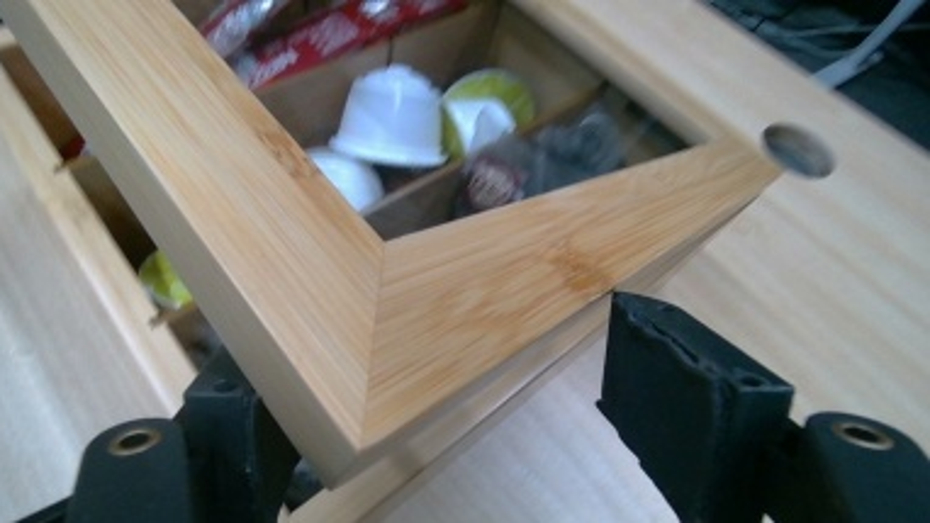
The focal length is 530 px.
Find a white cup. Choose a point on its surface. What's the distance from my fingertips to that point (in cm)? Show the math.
Where the fingertips would meet: pixel (455, 322), depth ≈ 11.2 cm
White cup: pixel (390, 127), depth ≈ 21.5 cm
Forward = object depth - fingertip depth = 21.5 - 11.2 = 10.3 cm
Right of the fingertips ≈ -1.8 cm
Down from the fingertips ≈ -7.3 cm
Straight-line distance = sqrt(forward^2 + right^2 + down^2) = sqrt(10.3^2 + (-1.8)^2 + (-7.3)^2) = 12.8 cm
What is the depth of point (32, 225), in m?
0.24
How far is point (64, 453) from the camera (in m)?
0.20
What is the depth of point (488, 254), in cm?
9.7
